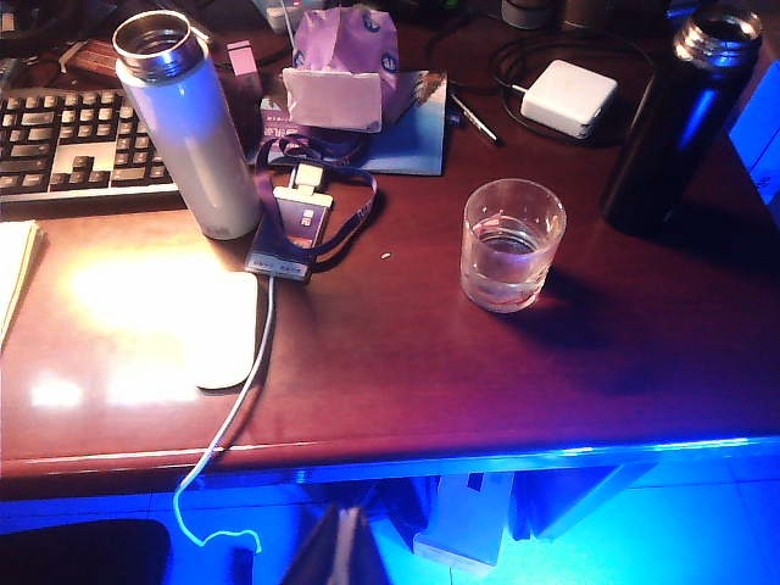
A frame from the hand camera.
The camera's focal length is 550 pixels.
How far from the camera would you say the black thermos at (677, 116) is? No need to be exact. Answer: 42 cm
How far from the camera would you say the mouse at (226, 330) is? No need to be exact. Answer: 48 cm
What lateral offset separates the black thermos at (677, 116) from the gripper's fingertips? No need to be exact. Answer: 22 cm to the right
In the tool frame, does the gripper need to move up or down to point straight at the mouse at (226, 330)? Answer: down
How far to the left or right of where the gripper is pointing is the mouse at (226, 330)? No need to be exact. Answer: 15 cm to the left
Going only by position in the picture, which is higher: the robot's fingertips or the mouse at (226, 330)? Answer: the mouse at (226, 330)
